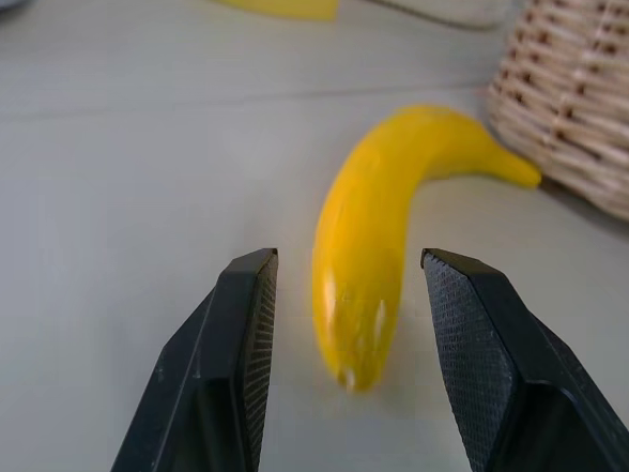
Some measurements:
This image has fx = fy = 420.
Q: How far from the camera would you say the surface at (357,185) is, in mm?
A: 144 mm
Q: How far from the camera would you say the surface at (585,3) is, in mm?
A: 170 mm
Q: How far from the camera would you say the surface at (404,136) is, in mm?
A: 165 mm
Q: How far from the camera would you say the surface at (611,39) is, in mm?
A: 164 mm
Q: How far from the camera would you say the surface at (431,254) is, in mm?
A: 110 mm
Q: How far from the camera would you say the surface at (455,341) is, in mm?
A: 83 mm
